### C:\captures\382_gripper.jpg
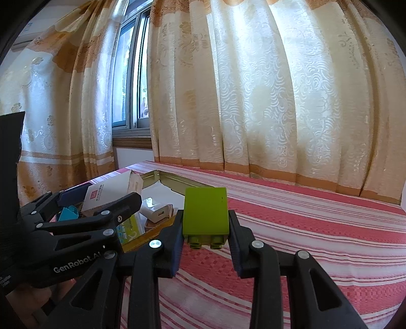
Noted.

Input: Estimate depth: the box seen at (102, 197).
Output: Roughly 13.9 cm.
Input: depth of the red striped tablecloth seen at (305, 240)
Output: About 21.1 cm.
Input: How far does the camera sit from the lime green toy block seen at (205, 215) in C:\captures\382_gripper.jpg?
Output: Estimated at 10.4 cm.
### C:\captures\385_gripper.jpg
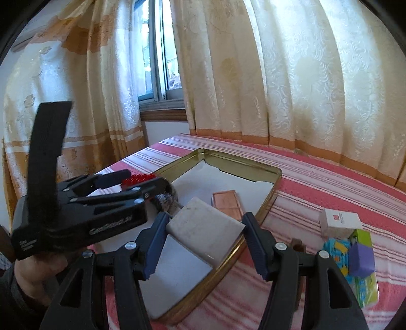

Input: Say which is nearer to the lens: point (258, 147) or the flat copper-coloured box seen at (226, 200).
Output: It's the flat copper-coloured box seen at (226, 200).
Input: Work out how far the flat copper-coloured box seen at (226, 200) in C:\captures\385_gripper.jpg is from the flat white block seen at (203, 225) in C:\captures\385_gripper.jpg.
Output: Around 14.3 cm, point to point.
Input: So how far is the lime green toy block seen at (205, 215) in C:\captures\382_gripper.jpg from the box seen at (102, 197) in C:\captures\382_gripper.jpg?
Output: Roughly 11.6 cm.
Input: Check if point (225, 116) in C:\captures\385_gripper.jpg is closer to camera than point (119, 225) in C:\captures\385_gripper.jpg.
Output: nope
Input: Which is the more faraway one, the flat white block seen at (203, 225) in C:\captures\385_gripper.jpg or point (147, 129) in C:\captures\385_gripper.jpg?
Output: I'd go with point (147, 129) in C:\captures\385_gripper.jpg.
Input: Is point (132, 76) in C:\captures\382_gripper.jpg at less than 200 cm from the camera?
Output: yep
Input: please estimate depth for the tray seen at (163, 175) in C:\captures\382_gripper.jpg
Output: 39.7 cm, roughly.
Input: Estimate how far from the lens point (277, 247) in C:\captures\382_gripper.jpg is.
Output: 20.9 cm from the camera.
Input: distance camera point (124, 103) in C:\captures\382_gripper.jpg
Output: 86.7 cm, roughly.
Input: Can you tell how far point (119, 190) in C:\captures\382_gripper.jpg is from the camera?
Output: The depth is 13.8 cm.
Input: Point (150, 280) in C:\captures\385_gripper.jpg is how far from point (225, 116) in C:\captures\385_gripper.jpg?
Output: Around 50.8 cm.
